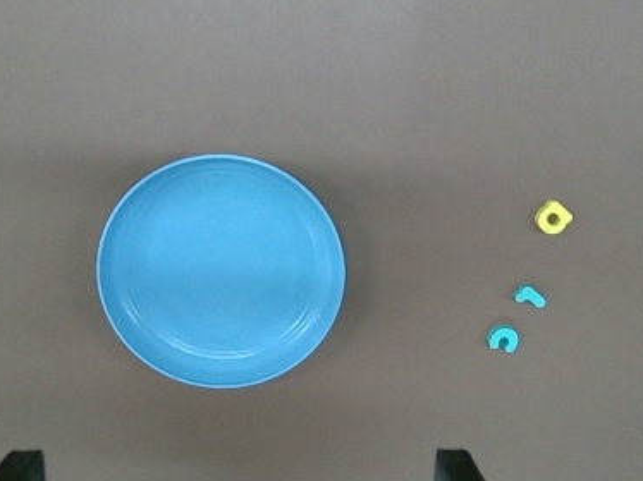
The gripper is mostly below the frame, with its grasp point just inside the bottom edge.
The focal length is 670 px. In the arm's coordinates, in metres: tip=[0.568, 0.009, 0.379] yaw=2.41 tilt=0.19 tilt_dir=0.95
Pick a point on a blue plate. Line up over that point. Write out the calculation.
Blue plate: at (219, 265)
Going straight down, the gripper lands at: (259, 166)
Offset right in the picture ≈ -0.037 m
Offset up in the picture ≈ -0.087 m
Picture right, in the arm's axes = (cos(yaw), sin(yaw)) = (cos(2.41), sin(2.41)) = (-0.744, 0.668)
Picture up, in the arm's axes = (-sin(yaw), cos(yaw)) = (-0.668, -0.744)
Move = offset right · picture right + offset up · picture up = -0.037 · (-0.744, 0.668) + (-0.087) · (-0.668, -0.744) = (0.086, 0.040) m
Target = tip + move = (0.568, 0.009) + (0.086, 0.040) = (0.654, 0.049) m
Distance to move = √(0.086² + 0.040²) = 0.095 m
Lined up before the move (within 0.02 m)? 0.095 ≥ 0.02, so no
